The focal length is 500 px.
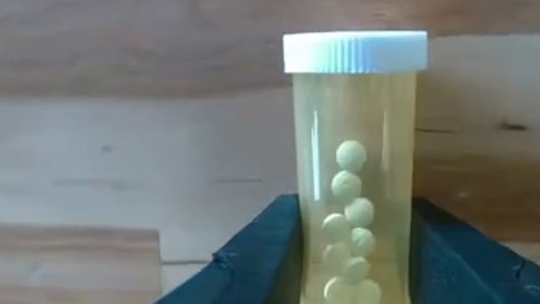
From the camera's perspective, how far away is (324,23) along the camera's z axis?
10.5 centimetres

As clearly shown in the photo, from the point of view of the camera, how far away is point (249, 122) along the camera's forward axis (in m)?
0.114

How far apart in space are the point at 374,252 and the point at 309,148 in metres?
0.022

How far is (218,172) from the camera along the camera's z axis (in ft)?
0.387

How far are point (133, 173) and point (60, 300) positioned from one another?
0.042 m

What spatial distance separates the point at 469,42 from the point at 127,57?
0.077 meters

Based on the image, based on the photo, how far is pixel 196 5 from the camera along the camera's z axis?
11.2 centimetres

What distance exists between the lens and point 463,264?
0.072 meters

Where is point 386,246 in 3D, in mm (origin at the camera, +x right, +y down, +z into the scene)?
(22, 17, 91)

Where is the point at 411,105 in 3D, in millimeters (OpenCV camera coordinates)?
(26, -9, 90)

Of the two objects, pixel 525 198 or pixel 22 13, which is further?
pixel 22 13

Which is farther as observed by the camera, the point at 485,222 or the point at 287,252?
the point at 485,222

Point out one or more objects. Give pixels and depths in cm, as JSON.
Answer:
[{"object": "yellow bottle", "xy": [355, 199], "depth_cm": 9.0}]

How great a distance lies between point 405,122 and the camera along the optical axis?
0.293ft

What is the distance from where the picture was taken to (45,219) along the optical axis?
134mm

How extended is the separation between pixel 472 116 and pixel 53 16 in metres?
0.100

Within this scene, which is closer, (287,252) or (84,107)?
(287,252)

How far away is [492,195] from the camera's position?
0.101m
